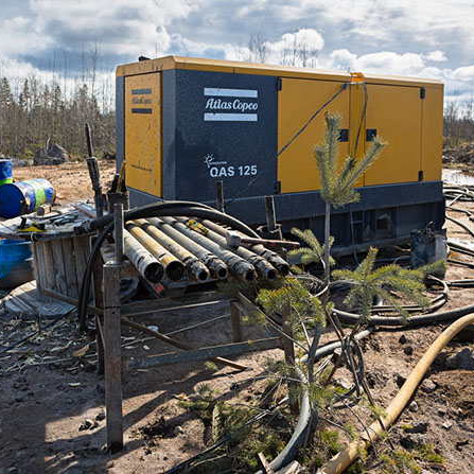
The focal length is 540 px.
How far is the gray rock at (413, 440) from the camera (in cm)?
389.3
